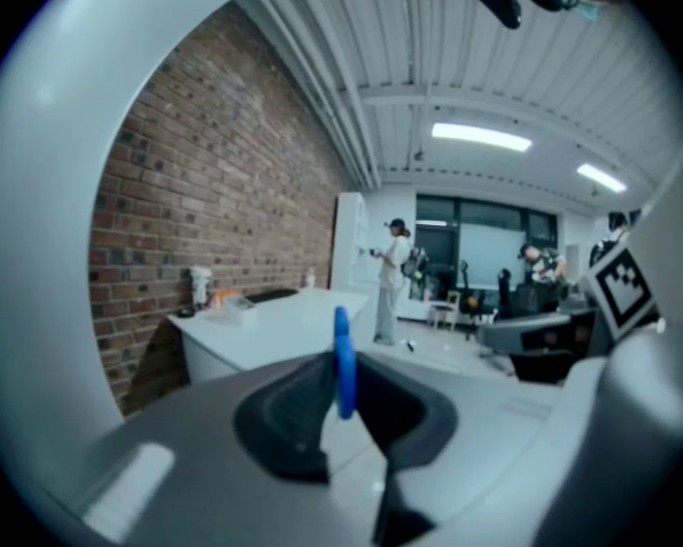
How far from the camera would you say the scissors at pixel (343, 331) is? 113 mm
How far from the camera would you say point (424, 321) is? 3091 mm
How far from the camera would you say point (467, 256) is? 3052 mm
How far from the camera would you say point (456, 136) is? 1428 mm
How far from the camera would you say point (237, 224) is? 826 mm
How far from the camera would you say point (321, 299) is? 1200 mm
